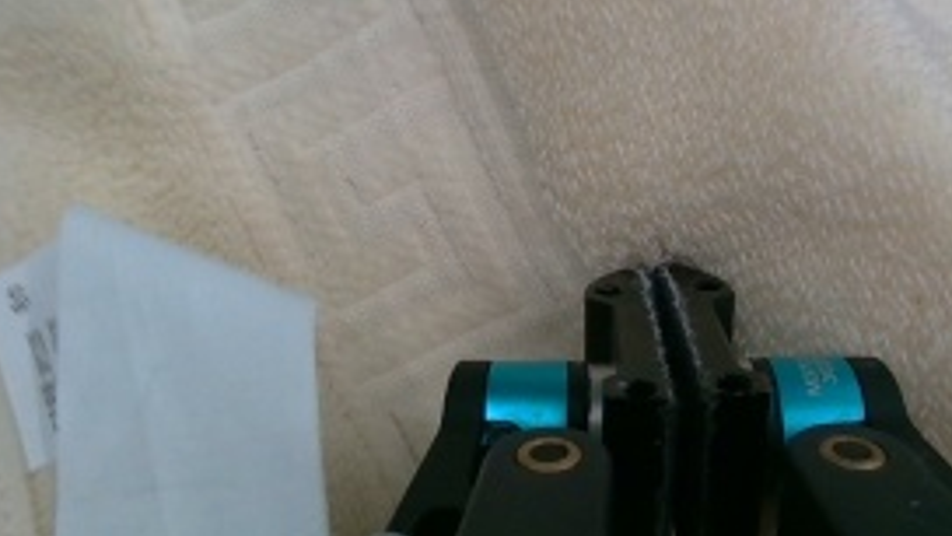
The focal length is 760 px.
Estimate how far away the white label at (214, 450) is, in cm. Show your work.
True size: about 3.3 cm
Opposite edges: (55, 474), (315, 435)
Apparent size = sqrt((315 - 55)^2 + (474 - 435)^2) = 263 px
Distance from the camera = focal length * true size / apparent size = 760 * 3.3 / 263 = 9.5 cm
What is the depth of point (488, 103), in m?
0.137
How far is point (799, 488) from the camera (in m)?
0.069
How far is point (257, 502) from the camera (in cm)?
9.4
